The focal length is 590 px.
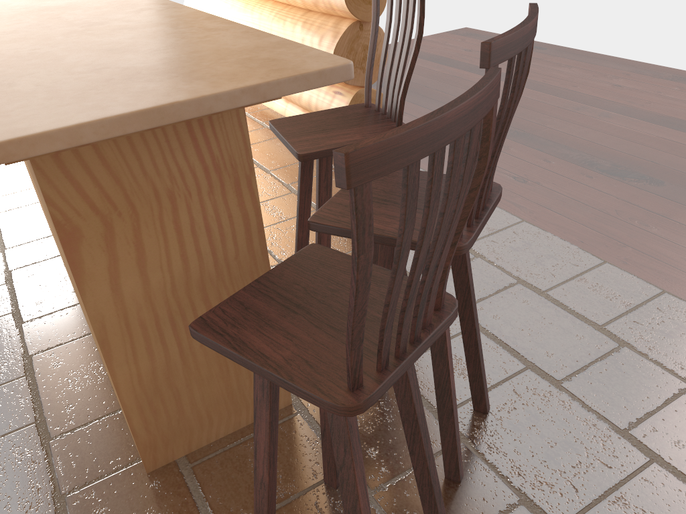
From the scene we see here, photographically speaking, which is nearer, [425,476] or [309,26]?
[425,476]

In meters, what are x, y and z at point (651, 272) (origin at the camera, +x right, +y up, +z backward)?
(1.40, -0.07, -2.70)

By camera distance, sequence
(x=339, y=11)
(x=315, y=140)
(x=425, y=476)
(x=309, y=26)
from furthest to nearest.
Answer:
1. (x=309, y=26)
2. (x=339, y=11)
3. (x=315, y=140)
4. (x=425, y=476)

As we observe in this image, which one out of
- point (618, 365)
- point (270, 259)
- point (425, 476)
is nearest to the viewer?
point (425, 476)

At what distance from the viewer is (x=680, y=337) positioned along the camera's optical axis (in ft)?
7.60

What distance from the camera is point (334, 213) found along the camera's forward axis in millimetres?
1568

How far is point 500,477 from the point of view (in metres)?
1.84

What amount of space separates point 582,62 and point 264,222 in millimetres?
3942

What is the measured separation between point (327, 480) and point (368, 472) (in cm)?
13

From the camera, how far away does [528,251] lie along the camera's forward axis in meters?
2.92

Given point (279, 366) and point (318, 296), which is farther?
point (318, 296)

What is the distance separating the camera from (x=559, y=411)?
2046mm

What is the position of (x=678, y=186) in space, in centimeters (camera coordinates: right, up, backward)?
(191, 40, -339)

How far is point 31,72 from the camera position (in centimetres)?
143

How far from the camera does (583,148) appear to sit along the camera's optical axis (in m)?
3.94

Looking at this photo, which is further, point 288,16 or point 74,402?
point 288,16

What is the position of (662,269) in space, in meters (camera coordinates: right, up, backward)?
(1.46, -0.06, -2.71)

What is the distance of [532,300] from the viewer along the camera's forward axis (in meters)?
2.58

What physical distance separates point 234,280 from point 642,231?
2.21m

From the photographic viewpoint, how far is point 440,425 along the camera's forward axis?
1764mm

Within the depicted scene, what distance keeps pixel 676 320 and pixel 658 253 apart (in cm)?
52

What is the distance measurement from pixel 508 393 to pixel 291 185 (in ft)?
6.91

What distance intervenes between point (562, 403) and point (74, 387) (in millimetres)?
1831
